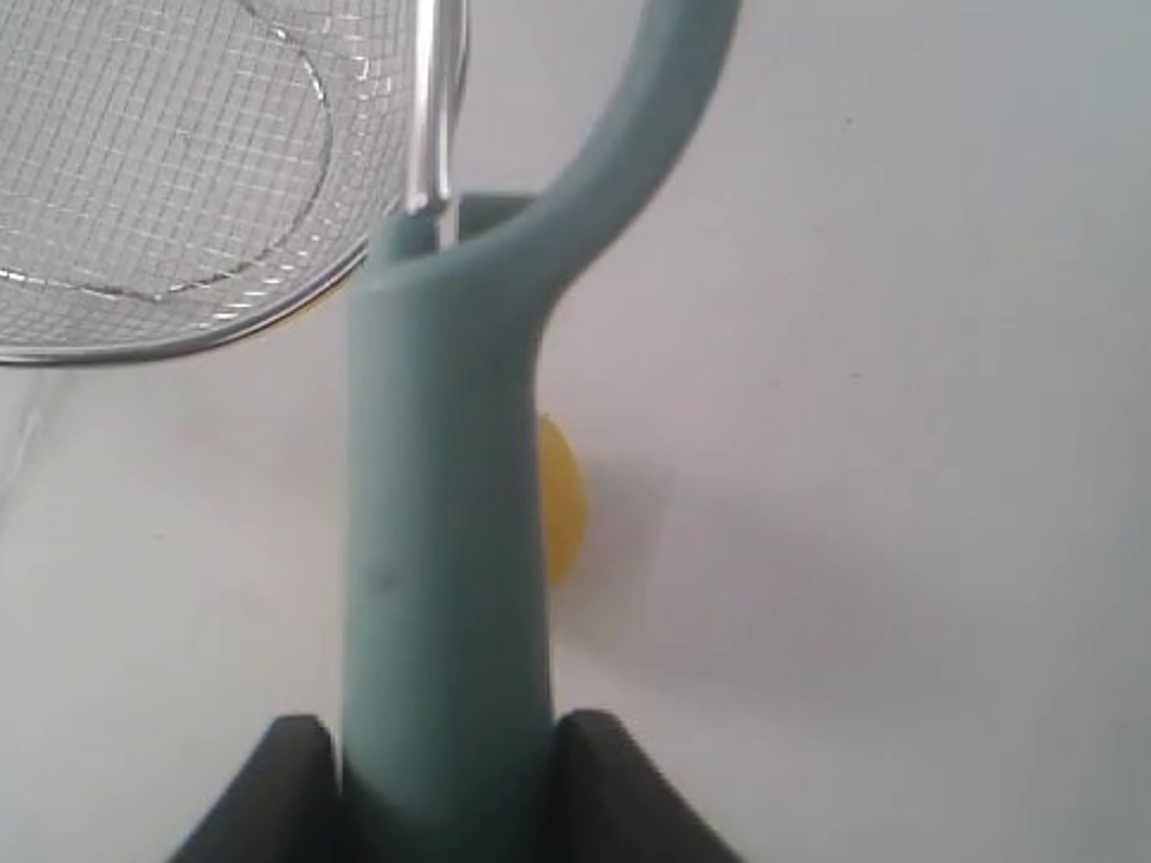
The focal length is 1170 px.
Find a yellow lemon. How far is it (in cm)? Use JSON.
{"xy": [562, 486], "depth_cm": 32.5}
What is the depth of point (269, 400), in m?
0.378
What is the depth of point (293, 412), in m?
0.377
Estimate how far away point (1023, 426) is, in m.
0.360
